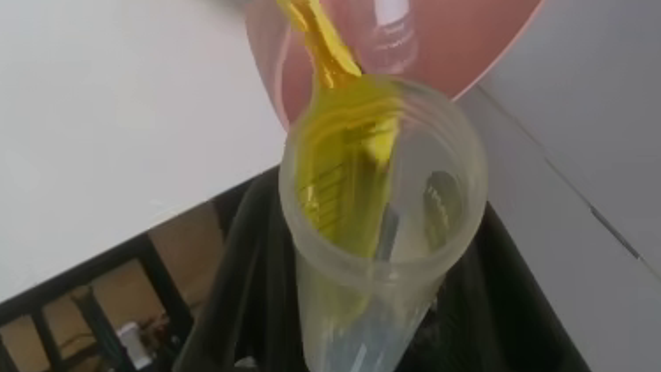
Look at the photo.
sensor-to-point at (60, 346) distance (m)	1.348
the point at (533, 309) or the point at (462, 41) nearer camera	point at (533, 309)
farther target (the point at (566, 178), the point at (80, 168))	point at (566, 178)
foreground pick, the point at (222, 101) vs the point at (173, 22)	point at (173, 22)
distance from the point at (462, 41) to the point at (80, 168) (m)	0.208
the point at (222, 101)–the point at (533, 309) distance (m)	0.259
